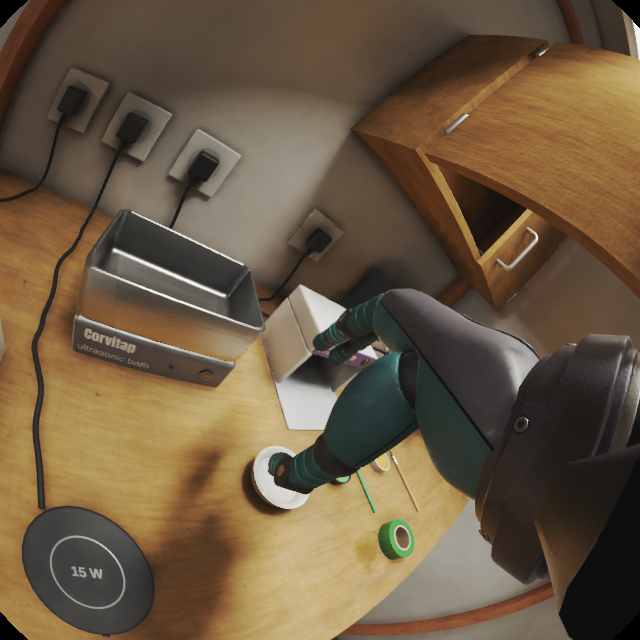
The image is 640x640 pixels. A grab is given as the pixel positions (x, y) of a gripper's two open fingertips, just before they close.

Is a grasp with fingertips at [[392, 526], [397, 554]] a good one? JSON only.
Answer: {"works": false, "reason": "too_narrow"}

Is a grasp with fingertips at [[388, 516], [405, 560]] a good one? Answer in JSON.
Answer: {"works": true}

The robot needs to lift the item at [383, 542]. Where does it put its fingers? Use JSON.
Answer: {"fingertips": [[387, 515], [401, 564]]}

